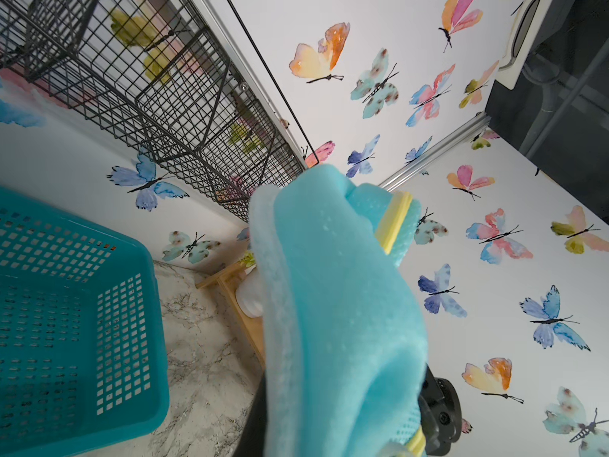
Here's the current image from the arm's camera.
<question>From this vantage point, how far off is the surface at (132,426)?
[A] 43 centimetres
[B] 26 centimetres</question>
<answer>[B]</answer>
<question>From this vantage point, how far off is the surface at (250,43)?
[A] 25 centimetres
[B] 36 centimetres
[C] 17 centimetres</question>
<answer>[B]</answer>
<question>From this vantage point, how far off is the surface at (15,278)?
[A] 48 centimetres
[B] 20 centimetres
[C] 31 centimetres
[D] 13 centimetres</question>
<answer>[C]</answer>
<question>From this vantage point, how far off is the surface at (172,193)?
[A] 233 centimetres
[B] 49 centimetres
[C] 106 centimetres</question>
<answer>[B]</answer>
<question>From this vantage point, how far off is the surface at (83,323)?
[A] 18 centimetres
[B] 71 centimetres
[C] 35 centimetres</question>
<answer>[C]</answer>
<question>From this vantage point, how far off is the surface at (181,423)?
[A] 89 centimetres
[B] 42 centimetres</question>
<answer>[B]</answer>
<question>What's the spatial distance between the surface at (181,423) and the surface at (15,278)?
[A] 49 centimetres
[B] 32 centimetres</question>
<answer>[B]</answer>
<question>How far is the surface at (394,140) from where the picture was taken?
[A] 106 centimetres
[B] 73 centimetres</question>
<answer>[B]</answer>
